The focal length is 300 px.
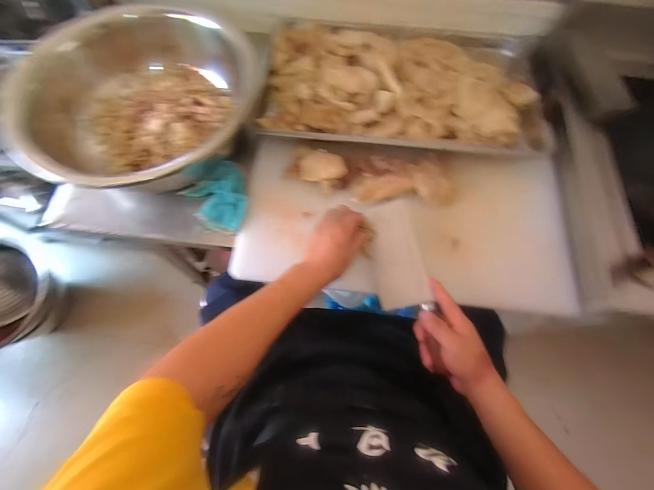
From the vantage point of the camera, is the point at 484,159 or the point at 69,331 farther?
the point at 69,331

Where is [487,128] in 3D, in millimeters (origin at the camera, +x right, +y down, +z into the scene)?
(329, -239, 610)

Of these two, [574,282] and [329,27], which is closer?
[574,282]

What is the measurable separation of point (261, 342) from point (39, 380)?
4.608ft

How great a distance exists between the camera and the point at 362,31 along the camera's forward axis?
735 millimetres

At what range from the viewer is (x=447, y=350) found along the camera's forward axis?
1.355ft

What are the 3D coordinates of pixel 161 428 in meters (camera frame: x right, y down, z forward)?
(-0.136, 0.151, 0.245)

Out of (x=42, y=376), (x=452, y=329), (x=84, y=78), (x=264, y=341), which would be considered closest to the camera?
(x=264, y=341)

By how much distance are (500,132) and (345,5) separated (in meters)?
0.510

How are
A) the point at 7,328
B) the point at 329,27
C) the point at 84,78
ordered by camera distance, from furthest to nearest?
the point at 7,328 > the point at 329,27 > the point at 84,78

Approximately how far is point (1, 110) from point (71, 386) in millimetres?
1237

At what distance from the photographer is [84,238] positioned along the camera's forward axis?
4.343 ft

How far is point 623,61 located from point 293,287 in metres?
1.111

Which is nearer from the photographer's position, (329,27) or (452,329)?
(452,329)

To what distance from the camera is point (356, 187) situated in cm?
58.1

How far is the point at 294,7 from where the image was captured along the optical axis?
2.515 feet

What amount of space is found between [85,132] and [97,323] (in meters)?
1.097

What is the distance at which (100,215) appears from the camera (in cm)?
60.3

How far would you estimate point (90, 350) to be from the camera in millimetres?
1319

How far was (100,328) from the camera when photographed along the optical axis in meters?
1.351

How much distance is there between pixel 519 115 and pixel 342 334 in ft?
1.922

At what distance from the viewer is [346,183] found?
58.2cm

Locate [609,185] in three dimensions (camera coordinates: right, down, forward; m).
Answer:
(0.502, -0.106, 0.528)
